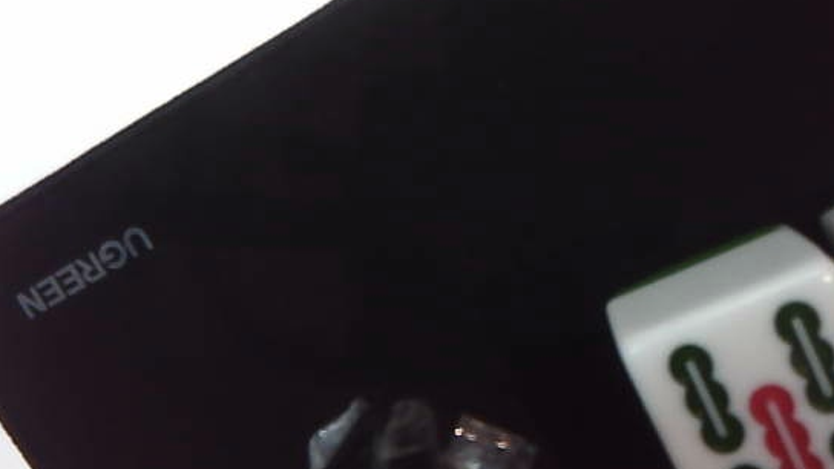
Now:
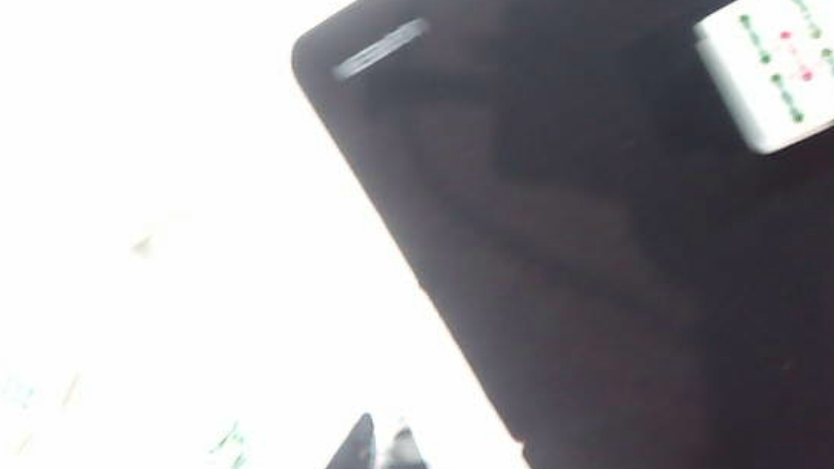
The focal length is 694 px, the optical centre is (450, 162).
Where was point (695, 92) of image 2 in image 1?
[605, 368]
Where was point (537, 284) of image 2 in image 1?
out of view
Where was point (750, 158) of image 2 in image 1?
out of view
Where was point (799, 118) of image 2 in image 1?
out of view
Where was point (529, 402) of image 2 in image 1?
out of view
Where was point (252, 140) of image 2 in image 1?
out of view
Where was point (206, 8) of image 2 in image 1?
out of view
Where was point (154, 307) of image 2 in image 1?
out of view
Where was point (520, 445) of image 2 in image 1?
out of view
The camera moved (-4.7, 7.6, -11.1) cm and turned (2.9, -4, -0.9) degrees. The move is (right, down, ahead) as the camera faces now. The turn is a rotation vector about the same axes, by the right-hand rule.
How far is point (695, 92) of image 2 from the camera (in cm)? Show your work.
In image 1: (605, 368)
Lens distortion: small
With the camera's turn undone = (605, 368) rotated by (-2.9, 4, 0.9) degrees = (656, 414)
Disparity in y = 414 − 92 = 322 px
Pixels from centre = 414 − 162 = 252 px
Depth = (focal length × move down − pixels from centre × move ahead) / disparity = (694 × 7.6 − 252 × (-11.1)) / 322 = (5274.4 − (-2797.2)) / 322 = 8071.6 / 322 = 25.1 cm
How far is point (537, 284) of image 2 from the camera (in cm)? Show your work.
In image 1: out of view, so can't triangulate
Depth ≈ 27.1 cm
